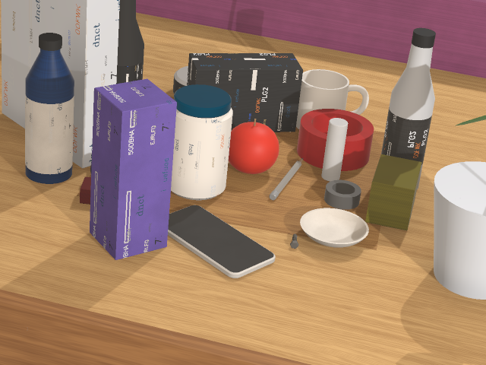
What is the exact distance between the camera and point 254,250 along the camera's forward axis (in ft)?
4.743

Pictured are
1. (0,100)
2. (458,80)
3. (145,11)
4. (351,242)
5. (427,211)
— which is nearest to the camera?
(351,242)

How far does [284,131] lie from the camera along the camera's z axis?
1.764 meters

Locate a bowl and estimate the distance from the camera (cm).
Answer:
(334, 227), 152.1 cm

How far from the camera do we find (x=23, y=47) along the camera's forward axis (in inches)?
64.36

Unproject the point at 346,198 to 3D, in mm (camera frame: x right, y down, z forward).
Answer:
(140, 22, 1565)

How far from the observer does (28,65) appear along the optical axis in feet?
5.377

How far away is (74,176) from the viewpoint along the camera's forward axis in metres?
1.587

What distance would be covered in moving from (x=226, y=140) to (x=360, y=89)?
1.067 ft

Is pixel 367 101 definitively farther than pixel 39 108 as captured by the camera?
Yes

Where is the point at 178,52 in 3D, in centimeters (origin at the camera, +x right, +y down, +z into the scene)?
(-11.1, -22.4, 200.0)

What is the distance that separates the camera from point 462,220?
1.353 metres

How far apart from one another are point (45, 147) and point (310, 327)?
45.0cm

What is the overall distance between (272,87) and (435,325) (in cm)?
51.2

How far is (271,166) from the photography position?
1.662 m

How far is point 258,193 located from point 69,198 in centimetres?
25.8

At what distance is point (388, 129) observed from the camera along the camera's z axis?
160.1 centimetres

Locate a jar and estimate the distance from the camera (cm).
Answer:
[201, 141], 151.0 cm

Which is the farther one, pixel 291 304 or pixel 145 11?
pixel 145 11
